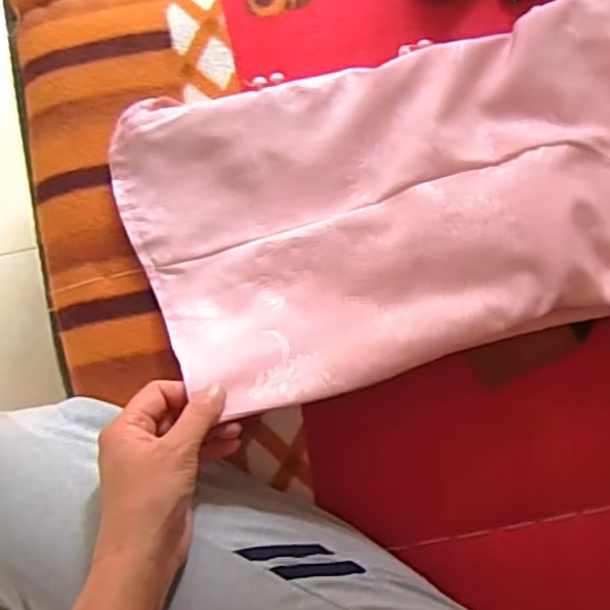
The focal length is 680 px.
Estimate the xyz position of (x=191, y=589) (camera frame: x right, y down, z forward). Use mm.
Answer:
(-62, 160, 393)

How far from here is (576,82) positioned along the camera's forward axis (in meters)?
0.496

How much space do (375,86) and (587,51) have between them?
0.162 metres

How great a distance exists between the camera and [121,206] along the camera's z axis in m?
0.507

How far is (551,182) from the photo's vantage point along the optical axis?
0.460m

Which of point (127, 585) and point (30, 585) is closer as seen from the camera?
point (127, 585)

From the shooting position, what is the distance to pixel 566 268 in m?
0.444

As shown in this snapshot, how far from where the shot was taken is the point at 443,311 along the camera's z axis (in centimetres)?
45.3

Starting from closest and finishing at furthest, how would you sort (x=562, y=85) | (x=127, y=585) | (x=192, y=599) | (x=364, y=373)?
(x=127, y=585), (x=192, y=599), (x=364, y=373), (x=562, y=85)

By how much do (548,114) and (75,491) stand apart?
1.381ft

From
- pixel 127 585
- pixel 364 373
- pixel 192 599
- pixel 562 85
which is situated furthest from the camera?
pixel 562 85

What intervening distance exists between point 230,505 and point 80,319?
18.0cm

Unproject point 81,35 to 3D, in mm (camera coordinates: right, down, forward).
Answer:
(-176, -215, 543)

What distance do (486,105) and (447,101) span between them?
35 millimetres

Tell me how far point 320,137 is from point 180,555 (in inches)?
11.84

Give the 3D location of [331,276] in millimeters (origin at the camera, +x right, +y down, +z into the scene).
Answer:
(20, -21, 481)

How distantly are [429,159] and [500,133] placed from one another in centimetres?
6.0

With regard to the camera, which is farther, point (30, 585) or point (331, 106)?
point (331, 106)

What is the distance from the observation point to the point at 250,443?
1.619ft

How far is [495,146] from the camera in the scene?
48.8 centimetres

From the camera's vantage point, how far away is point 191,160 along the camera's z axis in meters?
0.505

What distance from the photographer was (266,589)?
394 mm

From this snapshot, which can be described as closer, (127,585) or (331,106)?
(127,585)
